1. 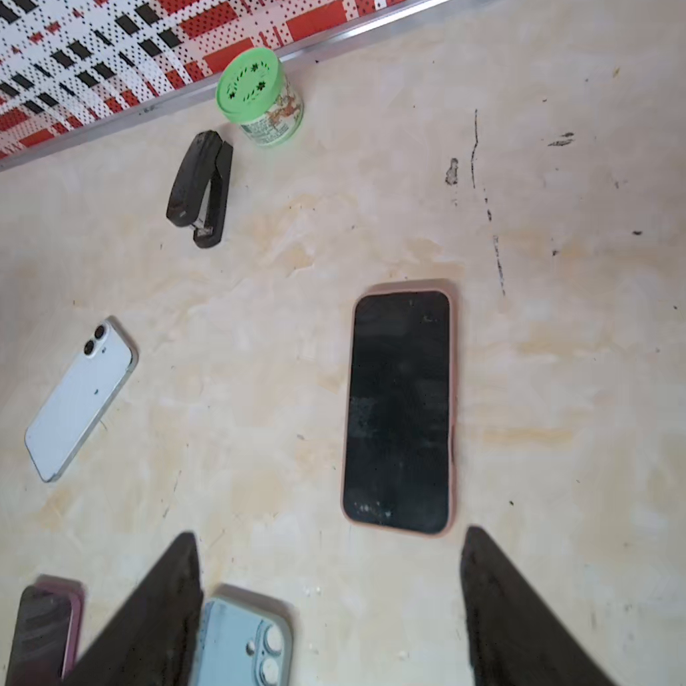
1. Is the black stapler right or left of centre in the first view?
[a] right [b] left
[b]
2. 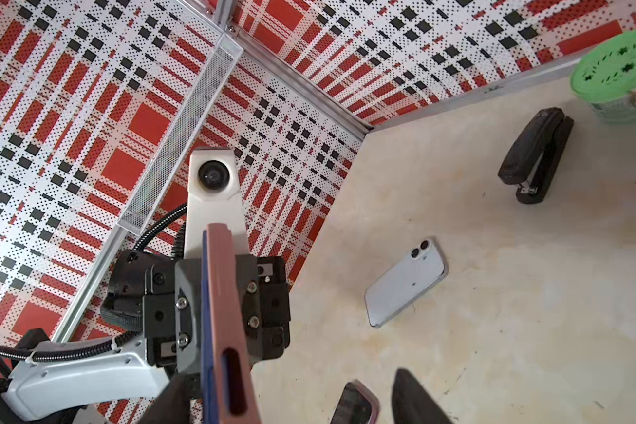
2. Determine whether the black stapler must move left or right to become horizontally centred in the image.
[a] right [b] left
[b]
